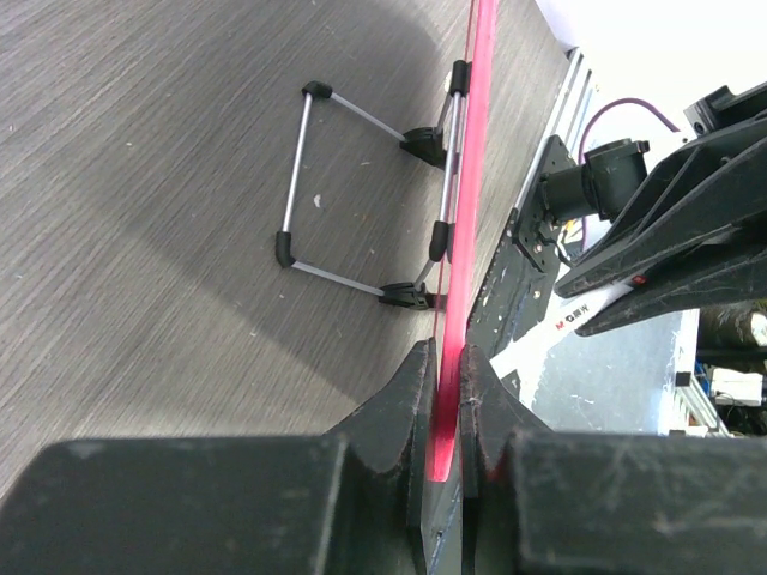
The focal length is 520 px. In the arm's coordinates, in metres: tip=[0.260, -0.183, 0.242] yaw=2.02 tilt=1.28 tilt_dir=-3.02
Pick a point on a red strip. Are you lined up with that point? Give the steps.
Red strip: pixel (469, 200)
Going straight down, the gripper lands at: (162, 390)
Error right in the image: about -0.001 m
Error up in the image: about 0.044 m
Image right, in the arm's axes = (cos(yaw), sin(yaw)) = (cos(2.02), sin(2.02)) = (-0.434, 0.901)
Image up, in the arm's axes = (-sin(yaw), cos(yaw)) = (-0.901, -0.434)
Move = error right * image right + error up * image up = -0.001 * (-0.434, 0.901) + 0.044 * (-0.901, -0.434) = (-0.039, -0.020) m
New position = tip + move = (0.260, -0.183) + (-0.039, -0.020) = (0.221, -0.203) m
Length of the move = sqrt((-0.039)^2 + (-0.020)^2) = 0.044 m
Lined up (within 0.02 m)? 0.044 >= 0.02, so no
